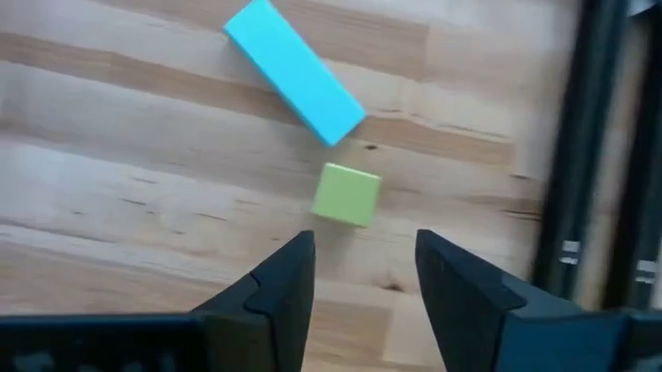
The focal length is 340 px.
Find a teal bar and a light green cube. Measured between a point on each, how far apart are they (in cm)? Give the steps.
Teal bar: pixel (293, 70), depth ≈ 19.3 cm
Light green cube: pixel (347, 194), depth ≈ 18.3 cm
Difference across the image ≈ 7.7 cm
Depth difference = 19.3 - 18.3 = 1.0 cm
Distance = √(difference across the image² + depth difference²) = √(7.7² + 1.0²) = 7.8 cm
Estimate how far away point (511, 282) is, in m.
0.069
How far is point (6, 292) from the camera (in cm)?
19.0
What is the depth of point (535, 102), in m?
0.230
